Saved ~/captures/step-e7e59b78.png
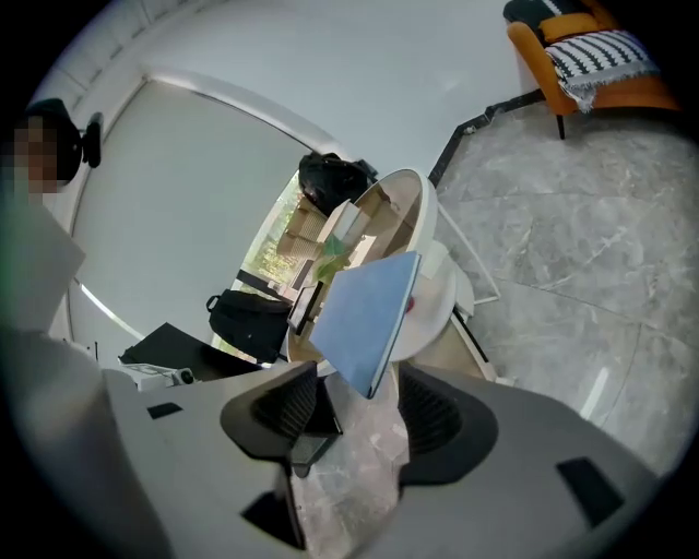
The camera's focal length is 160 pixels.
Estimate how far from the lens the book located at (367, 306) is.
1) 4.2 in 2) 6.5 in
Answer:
2
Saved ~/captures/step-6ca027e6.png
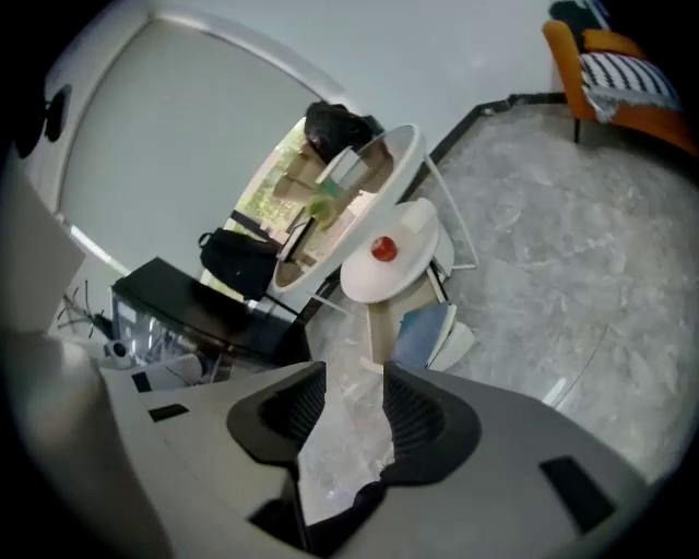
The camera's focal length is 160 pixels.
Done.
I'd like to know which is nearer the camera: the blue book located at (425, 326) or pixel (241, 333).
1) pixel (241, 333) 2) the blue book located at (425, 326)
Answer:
2
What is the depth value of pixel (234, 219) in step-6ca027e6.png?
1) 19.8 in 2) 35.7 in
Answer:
2
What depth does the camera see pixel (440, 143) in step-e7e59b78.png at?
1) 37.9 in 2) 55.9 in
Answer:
1
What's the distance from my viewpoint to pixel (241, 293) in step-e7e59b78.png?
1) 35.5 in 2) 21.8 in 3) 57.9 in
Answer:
1
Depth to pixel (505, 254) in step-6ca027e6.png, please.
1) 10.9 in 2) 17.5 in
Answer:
2
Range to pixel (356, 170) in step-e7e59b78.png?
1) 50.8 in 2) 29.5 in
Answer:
2
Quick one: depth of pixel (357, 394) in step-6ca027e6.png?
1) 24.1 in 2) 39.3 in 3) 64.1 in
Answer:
1
